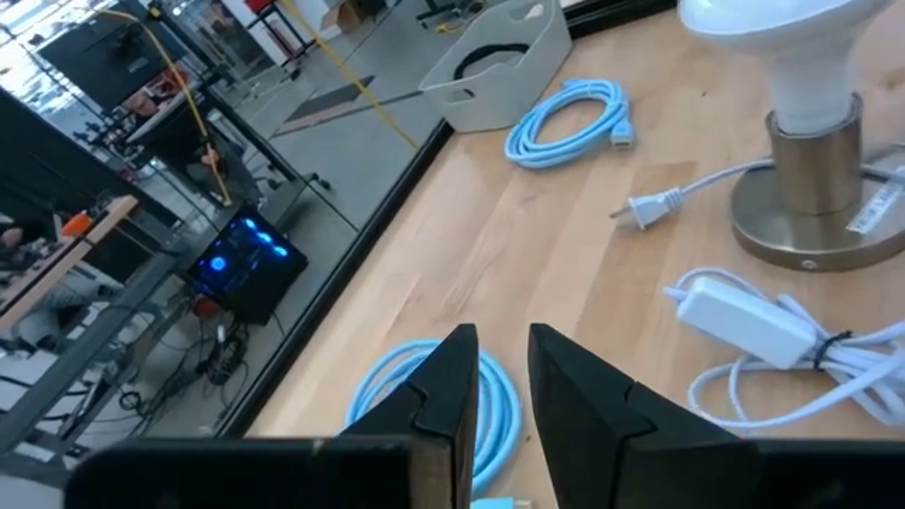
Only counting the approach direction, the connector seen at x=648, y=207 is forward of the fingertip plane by 242mm.
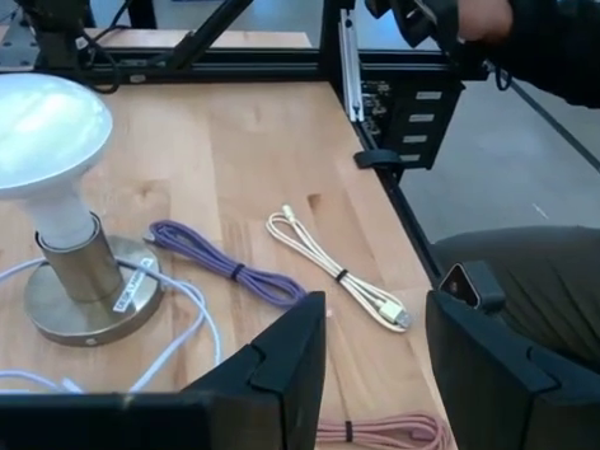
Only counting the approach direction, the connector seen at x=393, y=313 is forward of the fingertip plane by 214mm.
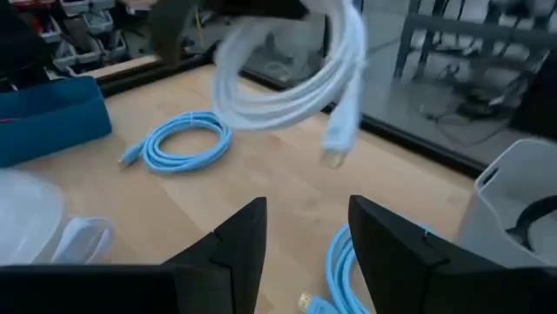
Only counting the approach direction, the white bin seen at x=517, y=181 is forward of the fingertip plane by 183mm.
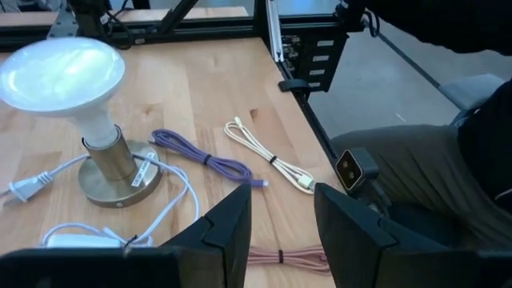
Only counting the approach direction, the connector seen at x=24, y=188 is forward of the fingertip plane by 169mm.
